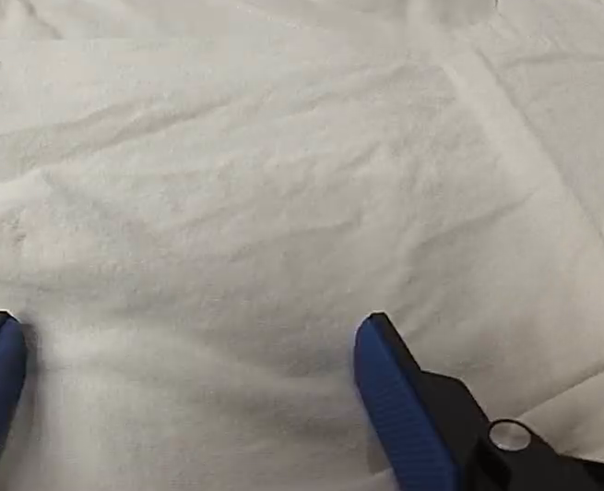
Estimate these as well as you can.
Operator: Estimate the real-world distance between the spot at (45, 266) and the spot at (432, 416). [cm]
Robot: 8.4 centimetres
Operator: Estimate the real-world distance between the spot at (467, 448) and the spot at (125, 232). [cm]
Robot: 8.6 centimetres
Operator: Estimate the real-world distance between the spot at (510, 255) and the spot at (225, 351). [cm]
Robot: 8.3 centimetres
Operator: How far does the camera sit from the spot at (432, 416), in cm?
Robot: 8.8 centimetres
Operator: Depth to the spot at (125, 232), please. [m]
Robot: 0.124 metres
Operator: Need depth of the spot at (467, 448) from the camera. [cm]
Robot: 8.1 centimetres
